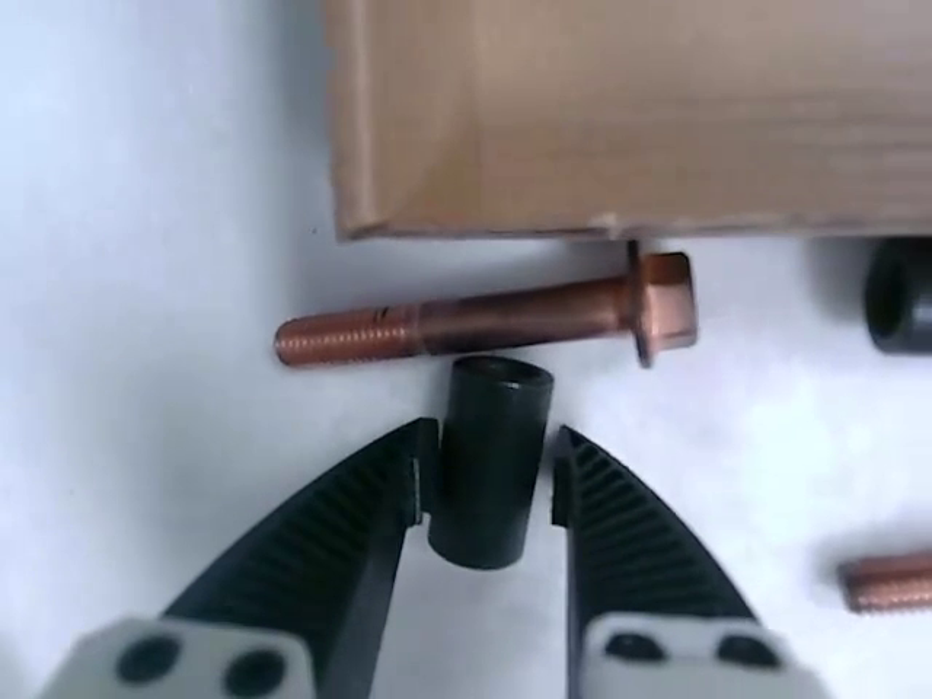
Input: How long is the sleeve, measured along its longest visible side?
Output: About 0.039 m.
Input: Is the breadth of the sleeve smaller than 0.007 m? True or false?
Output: False.
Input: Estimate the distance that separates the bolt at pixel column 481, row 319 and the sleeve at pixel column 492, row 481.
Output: Estimated: 0.028 m.
